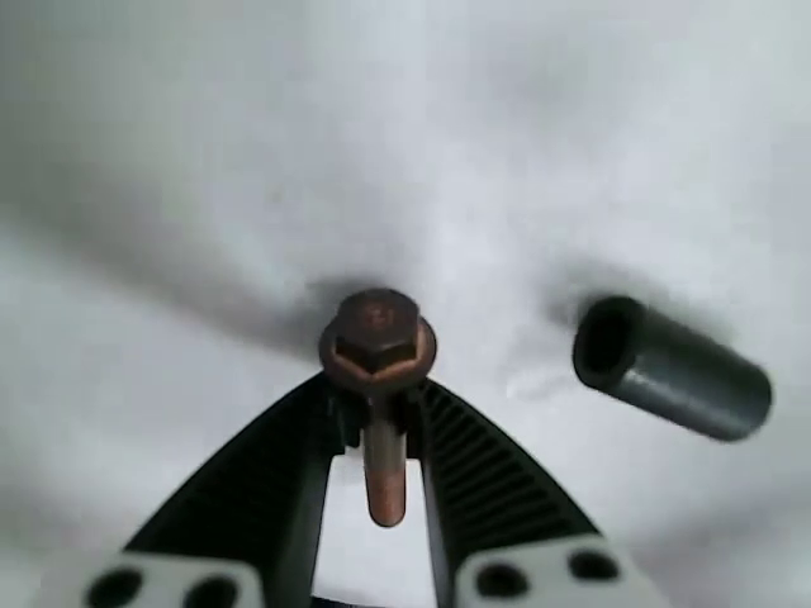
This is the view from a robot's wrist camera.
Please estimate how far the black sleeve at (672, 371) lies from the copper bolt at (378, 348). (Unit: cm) About 6.5cm apart.
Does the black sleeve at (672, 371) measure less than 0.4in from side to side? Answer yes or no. No.
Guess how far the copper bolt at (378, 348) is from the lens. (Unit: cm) Close to 11.0cm.
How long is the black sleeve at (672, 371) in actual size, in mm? 52mm, roughly.
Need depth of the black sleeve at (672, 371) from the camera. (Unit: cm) Estimated at 12.5cm.
